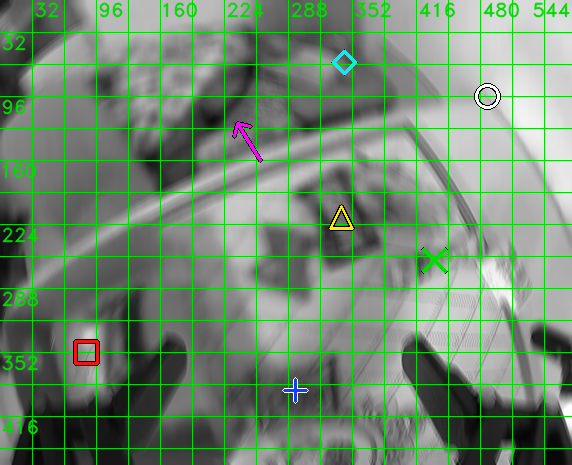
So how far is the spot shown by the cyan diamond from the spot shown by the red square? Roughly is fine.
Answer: I'd say 114cm.
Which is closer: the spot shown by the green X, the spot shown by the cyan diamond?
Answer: The closer one is the spot shown by the green X.
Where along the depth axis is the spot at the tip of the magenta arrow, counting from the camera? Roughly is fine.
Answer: Close to 85cm.
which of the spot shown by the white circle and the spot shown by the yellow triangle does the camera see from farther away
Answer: The spot shown by the white circle, it's more distant.
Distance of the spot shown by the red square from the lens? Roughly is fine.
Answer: Somewhere near 27cm.
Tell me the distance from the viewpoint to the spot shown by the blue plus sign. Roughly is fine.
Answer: 26cm from the camera.
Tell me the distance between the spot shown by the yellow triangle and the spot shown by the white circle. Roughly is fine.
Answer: Around 57cm.
